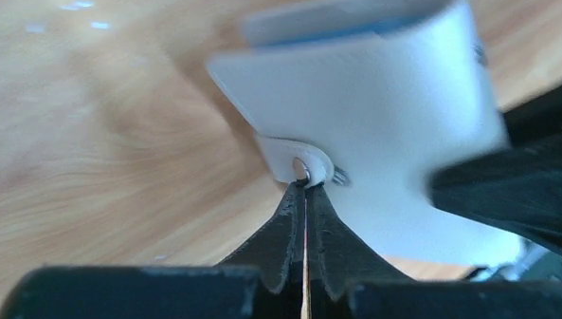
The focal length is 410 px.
What's the distance to the point at (305, 116) from the camera position? Measure in meters. Answer in JSON.
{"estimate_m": 0.128}

Report the depth value at the point at (298, 60). Measure in meters. Answer in JSON.
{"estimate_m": 0.111}

From this vantage point, how far off is the point at (298, 178)? Measure in meters. Answer in JSON.
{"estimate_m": 0.149}

Tell me the distance from the camera to the point at (518, 266). Measure in meters. Answer in JSON.
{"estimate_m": 0.255}

Which one is more distant from the lens: the point at (299, 92) or the point at (172, 106)? Answer in JSON.
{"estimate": "point at (172, 106)"}

Is the point at (518, 132) nearer than 0.049 metres to the camera or not? Answer in JSON.
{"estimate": false}

Could you work out the distance between the point at (518, 266) and the point at (172, 106)? Measure in meters. Answer in JSON.
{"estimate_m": 0.236}

